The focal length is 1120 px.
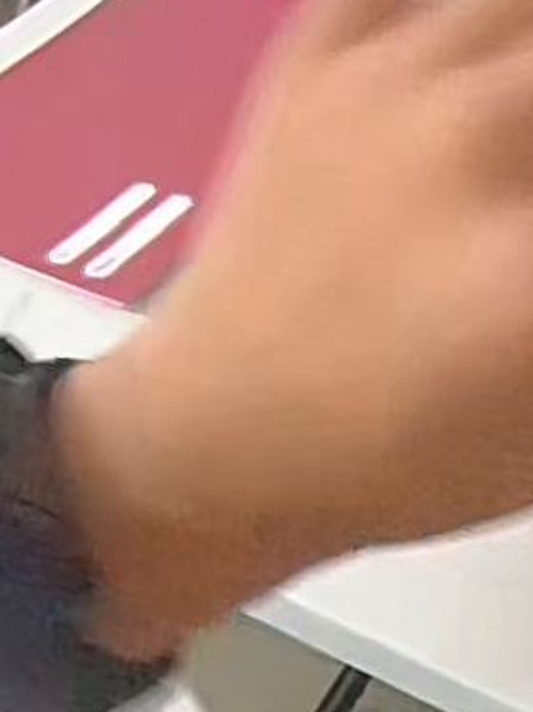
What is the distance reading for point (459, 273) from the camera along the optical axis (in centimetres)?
13.9

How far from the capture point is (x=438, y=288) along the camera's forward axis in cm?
14.1

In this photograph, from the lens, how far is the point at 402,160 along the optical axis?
5.63 inches

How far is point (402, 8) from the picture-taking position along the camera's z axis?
0.507 feet

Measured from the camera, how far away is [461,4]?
15.2 centimetres

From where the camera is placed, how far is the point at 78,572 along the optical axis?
16.2 centimetres

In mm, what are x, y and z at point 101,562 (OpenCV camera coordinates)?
(-24, 30, 164)

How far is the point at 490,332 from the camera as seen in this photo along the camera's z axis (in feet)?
0.454

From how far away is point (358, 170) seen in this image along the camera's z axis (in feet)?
0.483

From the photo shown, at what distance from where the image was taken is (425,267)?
142mm
